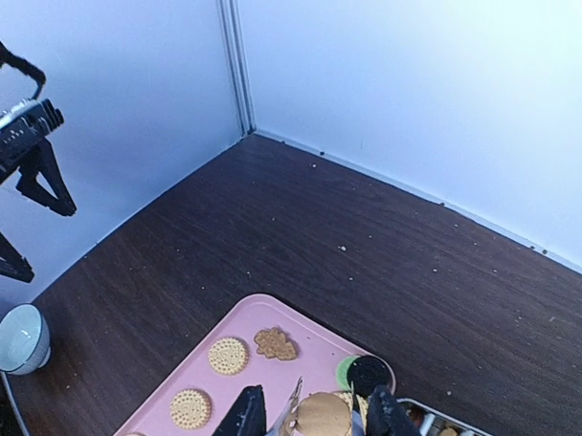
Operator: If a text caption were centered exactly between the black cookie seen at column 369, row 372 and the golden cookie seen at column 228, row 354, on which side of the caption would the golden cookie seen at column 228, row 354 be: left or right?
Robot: left
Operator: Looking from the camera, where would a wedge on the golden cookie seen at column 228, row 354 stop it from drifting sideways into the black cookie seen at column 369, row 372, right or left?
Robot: right
